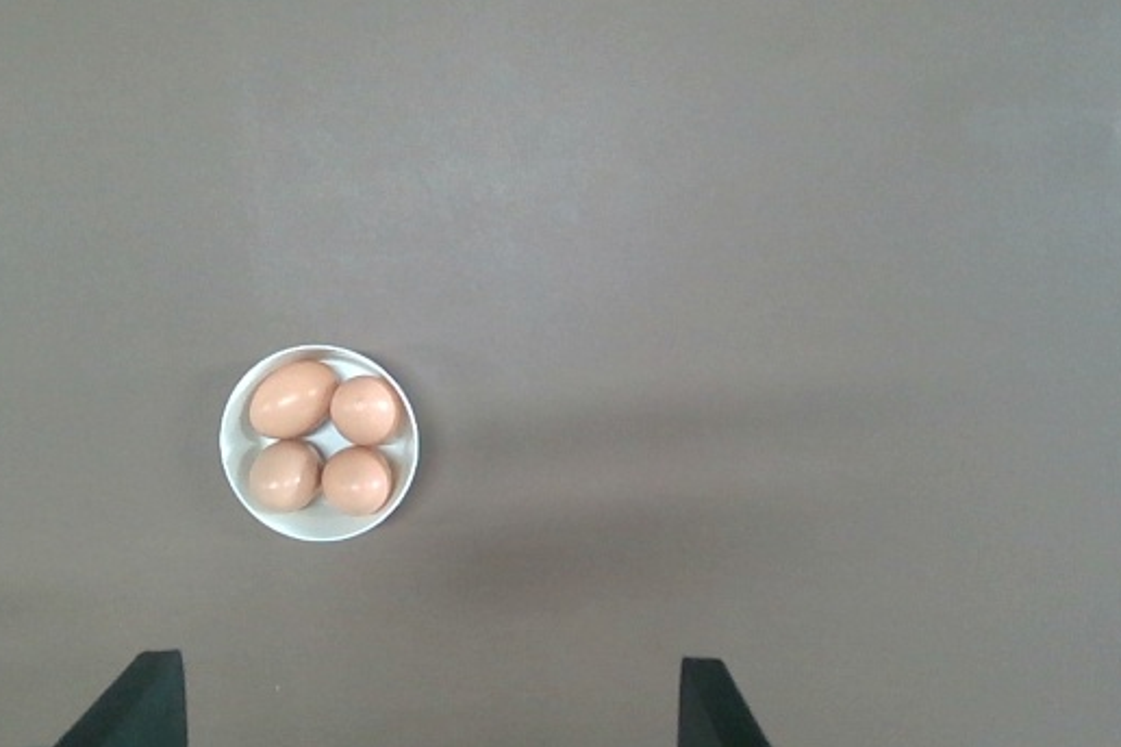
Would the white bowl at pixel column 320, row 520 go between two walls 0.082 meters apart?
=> No.
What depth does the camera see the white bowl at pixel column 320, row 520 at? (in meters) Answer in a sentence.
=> From the viewpoint of this photo, the white bowl at pixel column 320, row 520 is 0.51 meters away.
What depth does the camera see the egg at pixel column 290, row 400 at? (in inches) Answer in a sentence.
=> The camera is separated from the egg at pixel column 290, row 400 by 20 inches.
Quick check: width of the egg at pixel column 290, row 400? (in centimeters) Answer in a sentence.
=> Side to side, the width of the egg at pixel column 290, row 400 is about 5 centimeters.
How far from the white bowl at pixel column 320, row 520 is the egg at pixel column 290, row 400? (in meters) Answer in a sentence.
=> distance from the egg at pixel column 290, row 400 to the white bowl at pixel column 320, row 520 is roughly 0.08 meters
